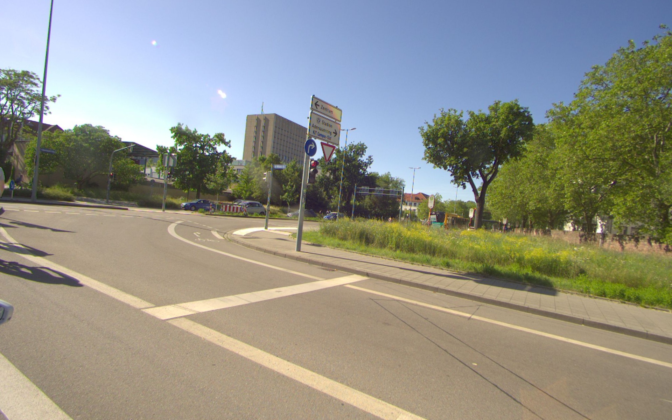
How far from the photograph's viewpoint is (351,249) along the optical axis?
44.6 feet

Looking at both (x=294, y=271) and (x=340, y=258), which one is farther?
(x=340, y=258)

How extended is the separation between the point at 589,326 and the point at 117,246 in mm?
11485

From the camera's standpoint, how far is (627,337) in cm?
650

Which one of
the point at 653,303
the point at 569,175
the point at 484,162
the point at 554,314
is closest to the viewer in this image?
the point at 554,314

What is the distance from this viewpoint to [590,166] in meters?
35.8

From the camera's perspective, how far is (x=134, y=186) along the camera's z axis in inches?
1913

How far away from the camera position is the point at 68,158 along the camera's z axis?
120ft

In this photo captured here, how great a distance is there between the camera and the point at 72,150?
36.5 m

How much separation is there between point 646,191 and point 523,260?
25.9 meters

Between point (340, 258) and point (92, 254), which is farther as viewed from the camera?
point (340, 258)

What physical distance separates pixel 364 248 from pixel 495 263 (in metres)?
4.77

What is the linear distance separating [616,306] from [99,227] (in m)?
16.5

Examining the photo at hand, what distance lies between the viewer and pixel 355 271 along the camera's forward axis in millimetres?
9871

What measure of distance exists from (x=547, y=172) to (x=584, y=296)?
37.2m

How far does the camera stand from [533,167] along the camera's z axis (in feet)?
125

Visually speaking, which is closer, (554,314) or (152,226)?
(554,314)

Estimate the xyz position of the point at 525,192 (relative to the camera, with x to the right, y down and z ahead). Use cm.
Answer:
(2286, -316, 4199)

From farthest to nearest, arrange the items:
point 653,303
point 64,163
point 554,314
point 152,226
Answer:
point 64,163 > point 152,226 > point 653,303 > point 554,314

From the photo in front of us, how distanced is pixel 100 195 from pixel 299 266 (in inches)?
1656

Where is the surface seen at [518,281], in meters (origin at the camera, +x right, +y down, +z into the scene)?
(5.44, 1.81, 10.37)

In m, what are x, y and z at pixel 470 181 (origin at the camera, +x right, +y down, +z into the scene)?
(10.27, -2.79, 26.63)

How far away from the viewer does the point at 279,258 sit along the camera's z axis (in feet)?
36.4
